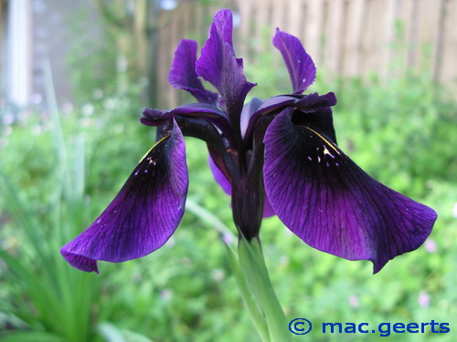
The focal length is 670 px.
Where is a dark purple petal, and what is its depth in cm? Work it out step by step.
Location: (336, 199)
Edge pixels: (265, 148), (411, 250)
Apparent span = sqrt((411 - 265)^2 + (250 - 148)^2) = 178 px
Actual span: about 3.7 cm
Depth = focal length * actual span / apparent span = 670 * 3.7 / 178 = 13.9 cm
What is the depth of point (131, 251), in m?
0.143
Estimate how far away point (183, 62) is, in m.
0.185
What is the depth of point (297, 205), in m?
0.139
